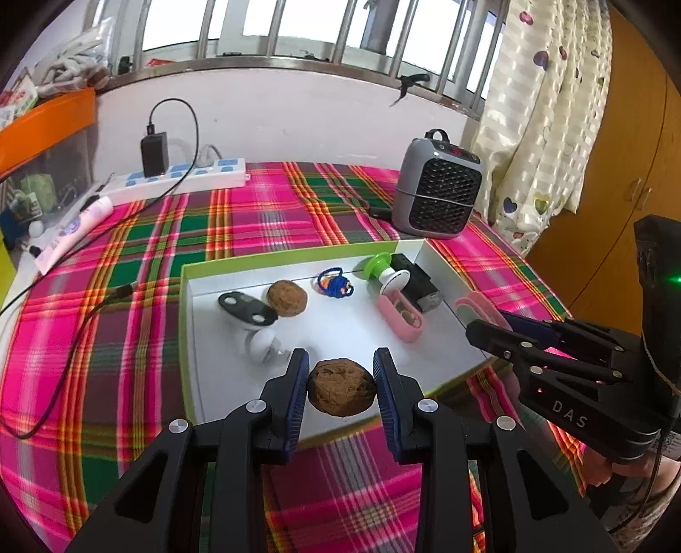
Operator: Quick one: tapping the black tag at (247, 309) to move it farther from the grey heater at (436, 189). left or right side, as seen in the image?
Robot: Right.
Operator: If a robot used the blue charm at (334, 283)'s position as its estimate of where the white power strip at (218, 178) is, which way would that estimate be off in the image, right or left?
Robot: Right.
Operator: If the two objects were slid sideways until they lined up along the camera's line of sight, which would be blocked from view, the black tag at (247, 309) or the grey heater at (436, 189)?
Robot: The grey heater.
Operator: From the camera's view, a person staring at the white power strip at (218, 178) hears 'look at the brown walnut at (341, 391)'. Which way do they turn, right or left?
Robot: Right.
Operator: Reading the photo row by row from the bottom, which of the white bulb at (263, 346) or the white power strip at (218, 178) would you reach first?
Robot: The white bulb.
